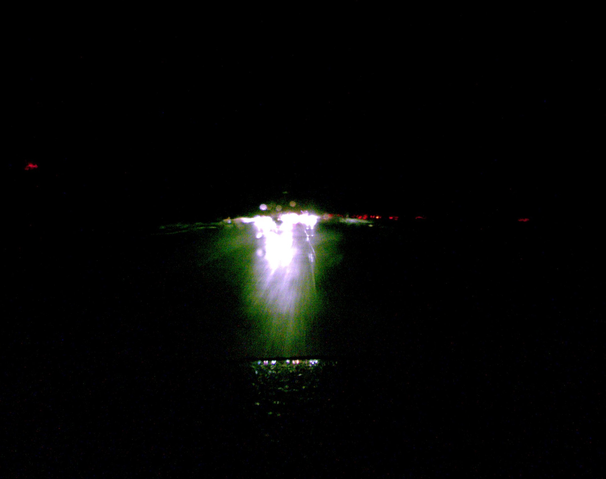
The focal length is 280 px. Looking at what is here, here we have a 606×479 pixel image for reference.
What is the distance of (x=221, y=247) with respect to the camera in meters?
15.6

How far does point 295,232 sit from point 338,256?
49.4ft

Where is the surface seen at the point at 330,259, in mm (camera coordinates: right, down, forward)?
(1014, 735, 10426)

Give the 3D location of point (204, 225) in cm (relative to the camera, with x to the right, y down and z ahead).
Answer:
(-1683, -239, 4810)

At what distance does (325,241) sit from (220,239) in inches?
334

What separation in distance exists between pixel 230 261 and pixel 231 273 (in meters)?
2.40

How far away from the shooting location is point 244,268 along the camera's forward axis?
923 cm

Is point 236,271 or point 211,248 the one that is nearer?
point 236,271

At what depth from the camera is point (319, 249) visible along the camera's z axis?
13.4m

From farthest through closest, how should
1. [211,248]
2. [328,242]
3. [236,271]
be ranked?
[328,242], [211,248], [236,271]

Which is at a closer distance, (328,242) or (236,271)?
(236,271)

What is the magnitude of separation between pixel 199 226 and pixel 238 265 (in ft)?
125

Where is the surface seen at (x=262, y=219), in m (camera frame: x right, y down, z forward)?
(-9.87, -4.81, 68.68)

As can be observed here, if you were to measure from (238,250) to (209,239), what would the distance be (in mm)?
8534

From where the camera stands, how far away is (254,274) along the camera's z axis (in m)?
8.27

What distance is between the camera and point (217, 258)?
11669mm

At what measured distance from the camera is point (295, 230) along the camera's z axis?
94.4 ft

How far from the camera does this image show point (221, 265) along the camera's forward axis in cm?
1015

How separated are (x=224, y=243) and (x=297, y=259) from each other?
8.68 meters

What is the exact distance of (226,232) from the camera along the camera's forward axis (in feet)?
94.8

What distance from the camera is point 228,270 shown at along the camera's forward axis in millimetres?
8967

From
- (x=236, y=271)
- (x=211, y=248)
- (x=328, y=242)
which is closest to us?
(x=236, y=271)
